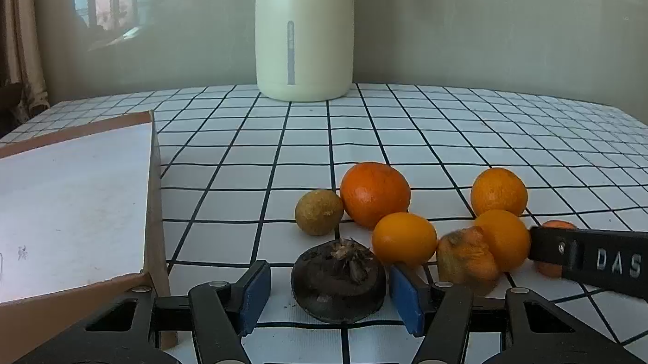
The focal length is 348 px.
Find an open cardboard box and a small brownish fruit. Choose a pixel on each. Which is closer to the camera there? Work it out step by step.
Open cardboard box: at (54, 199), depth: about 21.9 cm
Small brownish fruit: at (319, 212), depth: about 19.4 cm
Comparison: 19.4 < 21.9
Answer: small brownish fruit
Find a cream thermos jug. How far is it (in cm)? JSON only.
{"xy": [305, 5], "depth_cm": 37.4}
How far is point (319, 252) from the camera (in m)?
0.154
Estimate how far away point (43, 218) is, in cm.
19.8
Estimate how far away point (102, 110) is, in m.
0.440
